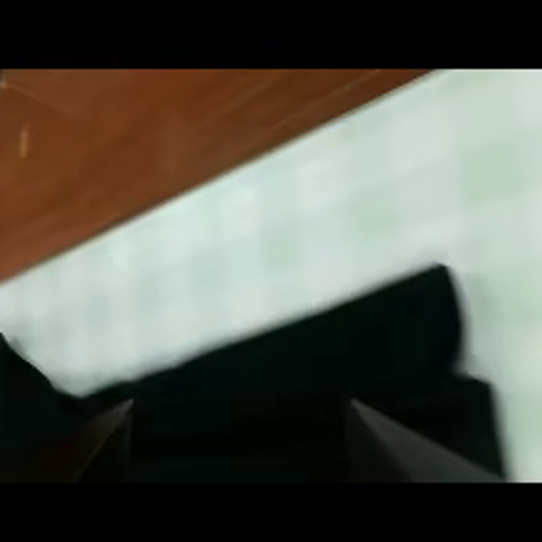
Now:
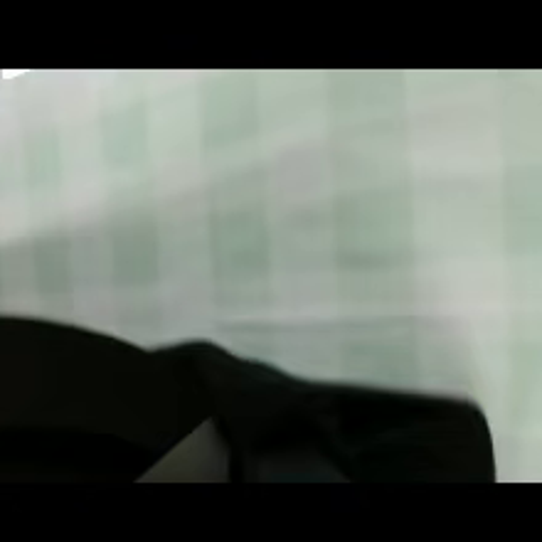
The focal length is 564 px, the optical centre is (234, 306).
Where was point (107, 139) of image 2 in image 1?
[191, 266]
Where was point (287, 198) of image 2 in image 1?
[322, 297]
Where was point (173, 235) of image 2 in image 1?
[242, 331]
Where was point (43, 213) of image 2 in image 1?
[144, 323]
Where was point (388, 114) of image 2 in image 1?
[386, 233]
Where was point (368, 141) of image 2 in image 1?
[375, 253]
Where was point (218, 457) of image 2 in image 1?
on the gripper
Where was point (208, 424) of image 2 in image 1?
on the gripper
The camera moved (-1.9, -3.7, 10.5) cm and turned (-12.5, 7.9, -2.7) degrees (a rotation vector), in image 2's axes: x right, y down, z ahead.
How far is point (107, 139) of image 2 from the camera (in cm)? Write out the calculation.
Match in image 1: (191, 266)
Lens distortion: small
Corrected for the turn = (191, 266) rotated by (12.5, -7.9, 2.7) degrees = (113, 132)
Disparity in y = 132 − 139 = -7 px, too small to triangulate
Depth ≈ 36.8 cm
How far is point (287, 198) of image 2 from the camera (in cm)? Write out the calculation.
Match in image 1: (322, 297)
Lens distortion: small
Corrected for the turn = (322, 297) rotated by (12.5, -7.9, 2.7) degrees = (248, 175)
Disparity in x = 248 − 287 = -39 px
Pixels from centre = 248 − 234 = 14 px
Depth = (focal length × move right − pixels from centre × move ahead) ÷ disparity = (564 × (-1.9) − 14 × 10.5) ÷ (-39) = (-1071.6 − 147) ÷ (-39) = -1218.6 ÷ (-39) = 31.2 cm
